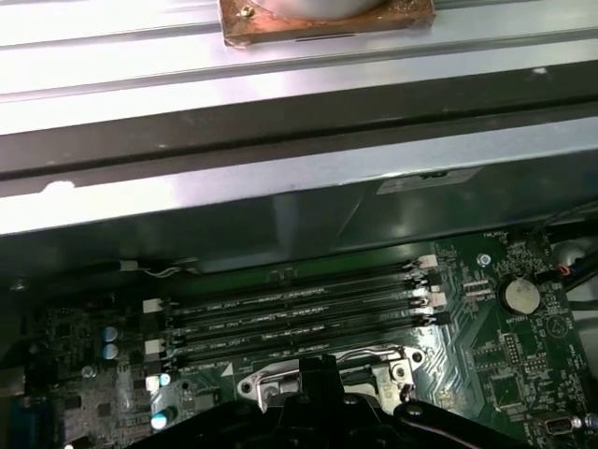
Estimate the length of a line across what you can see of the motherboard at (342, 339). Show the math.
Actual span: about 30.0 cm
Opposite edges: (38, 341), (578, 339)
Span in the image = sqrt((578 - 38)^2 + (341 - 339)^2) = 540 px
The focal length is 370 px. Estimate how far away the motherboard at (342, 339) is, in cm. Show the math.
Depth = focal length * actual span / span in the image = 370 * 30.0 / 540 = 20.6 cm
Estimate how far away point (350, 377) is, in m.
0.20
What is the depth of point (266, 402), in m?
0.19
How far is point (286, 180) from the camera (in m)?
0.07
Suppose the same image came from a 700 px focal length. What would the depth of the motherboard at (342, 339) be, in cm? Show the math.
Depth = focal length * actual span / span in the image = 700 * 30.0 / 540 = 38.9 cm
